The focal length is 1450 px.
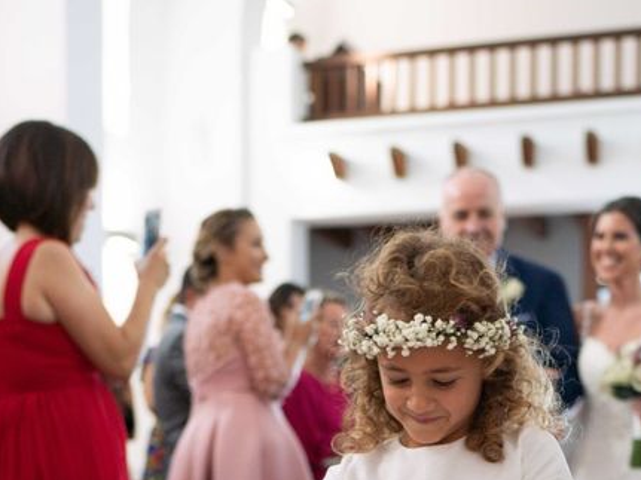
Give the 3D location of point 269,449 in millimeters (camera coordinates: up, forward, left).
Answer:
(-832, 5759, 201)

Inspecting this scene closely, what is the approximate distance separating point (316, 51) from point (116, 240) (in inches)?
187

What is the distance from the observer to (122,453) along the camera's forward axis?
13.0 feet

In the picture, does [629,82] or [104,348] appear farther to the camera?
[629,82]

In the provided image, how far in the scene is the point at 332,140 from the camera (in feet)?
52.6

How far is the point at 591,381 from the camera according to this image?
5.68m

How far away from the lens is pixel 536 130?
15.1 metres

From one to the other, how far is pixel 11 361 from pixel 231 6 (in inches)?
495

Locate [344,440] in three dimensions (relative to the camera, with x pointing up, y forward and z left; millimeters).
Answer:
(-395, 2849, -47)

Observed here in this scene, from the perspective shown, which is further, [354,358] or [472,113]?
[472,113]

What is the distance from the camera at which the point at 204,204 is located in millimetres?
16287

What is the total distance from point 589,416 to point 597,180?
9.31 metres

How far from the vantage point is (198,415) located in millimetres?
5817

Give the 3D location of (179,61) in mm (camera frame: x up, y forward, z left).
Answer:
(2044, 16681, 1618)

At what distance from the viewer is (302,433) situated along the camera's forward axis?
6.95 meters

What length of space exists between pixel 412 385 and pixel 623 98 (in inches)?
490

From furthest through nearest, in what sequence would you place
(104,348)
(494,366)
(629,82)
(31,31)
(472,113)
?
(629,82)
(472,113)
(31,31)
(104,348)
(494,366)

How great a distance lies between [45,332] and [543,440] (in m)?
1.62

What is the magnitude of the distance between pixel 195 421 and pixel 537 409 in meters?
3.21

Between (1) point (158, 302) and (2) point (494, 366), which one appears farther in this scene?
(1) point (158, 302)

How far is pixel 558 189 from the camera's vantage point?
1494 cm

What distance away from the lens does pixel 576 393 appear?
5619 mm

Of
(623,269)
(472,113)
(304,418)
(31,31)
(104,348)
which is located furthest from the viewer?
(472,113)
